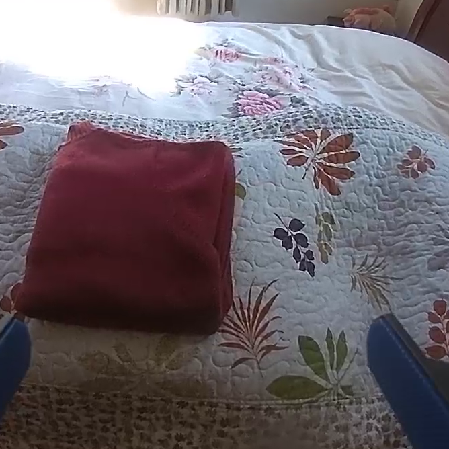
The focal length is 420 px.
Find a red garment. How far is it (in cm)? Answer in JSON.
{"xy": [131, 236], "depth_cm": 46.5}
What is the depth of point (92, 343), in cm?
44.5
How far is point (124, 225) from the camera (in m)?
0.474
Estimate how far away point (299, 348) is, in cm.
46.9
